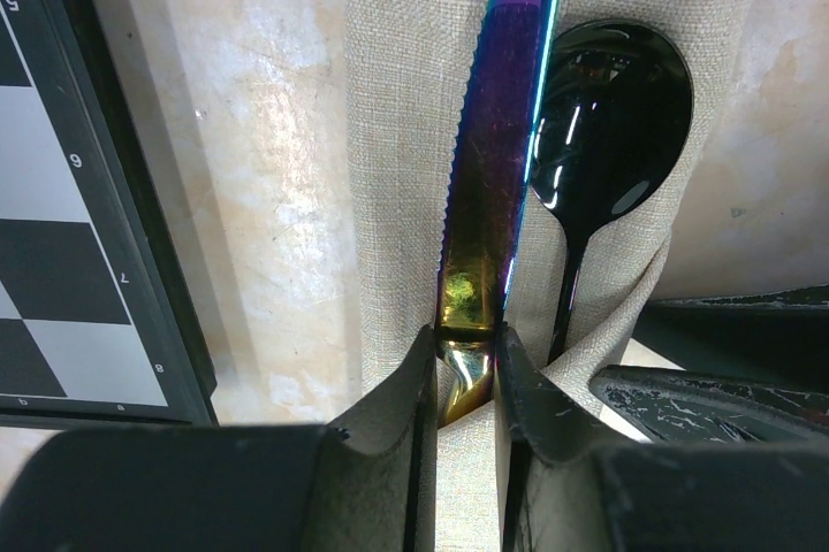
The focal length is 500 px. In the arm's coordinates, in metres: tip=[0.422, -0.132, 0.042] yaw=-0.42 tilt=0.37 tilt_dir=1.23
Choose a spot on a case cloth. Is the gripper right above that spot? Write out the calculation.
Case cloth: at (397, 173)
Where the gripper would land: (470, 340)
Gap right in the picture: about -0.021 m
Gap up in the picture: about 0.047 m
Picture right, in the arm's axes = (cos(yaw), sin(yaw)) = (cos(-0.42), sin(-0.42)) = (0.913, -0.408)
Picture up, in the arm's axes = (-sin(yaw), cos(yaw)) = (0.408, 0.913)
Move = gap right * picture right + gap up * picture up = -0.021 * (0.913, -0.408) + 0.047 * (0.408, 0.913) = (0.000, 0.051) m
New position = tip + move = (0.422, -0.132) + (0.000, 0.051) = (0.422, -0.081) m
Distance to move = sqrt(0.000^2 + 0.051^2) = 0.051 m
Lined up (within 0.02 m)? 0.051 >= 0.02, so no
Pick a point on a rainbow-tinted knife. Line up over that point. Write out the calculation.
Rainbow-tinted knife: at (497, 173)
Where the gripper would land: (470, 340)
Gap right in the picture: about 0.006 m
Gap up in the picture: about 0.052 m
Picture right, in the arm's axes = (cos(yaw), sin(yaw)) = (cos(-0.42), sin(-0.42)) = (0.913, -0.408)
Picture up, in the arm's axes = (-sin(yaw), cos(yaw)) = (0.408, 0.913)
Move = gap right * picture right + gap up * picture up = 0.006 * (0.913, -0.408) + 0.052 * (0.408, 0.913) = (0.027, 0.045) m
New position = tip + move = (0.422, -0.132) + (0.027, 0.045) = (0.449, -0.087) m
Distance to move = sqrt(0.027^2 + 0.045^2) = 0.052 m
Already lined up (within 0.02 m)? 0.052 >= 0.02, so no
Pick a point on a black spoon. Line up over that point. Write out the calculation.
Black spoon: at (605, 115)
Where the gripper would land: (470, 340)
Gap right in the picture: about 0.032 m
Gap up in the picture: about 0.065 m
Picture right, in the arm's axes = (cos(yaw), sin(yaw)) = (cos(-0.42), sin(-0.42)) = (0.913, -0.408)
Picture up, in the arm's axes = (-sin(yaw), cos(yaw)) = (0.408, 0.913)
Move = gap right * picture right + gap up * picture up = 0.032 * (0.913, -0.408) + 0.065 * (0.408, 0.913) = (0.056, 0.046) m
New position = tip + move = (0.422, -0.132) + (0.056, 0.046) = (0.478, -0.086) m
Distance to move = sqrt(0.056^2 + 0.046^2) = 0.072 m
Already lined up (within 0.02 m)? 0.072 >= 0.02, so no
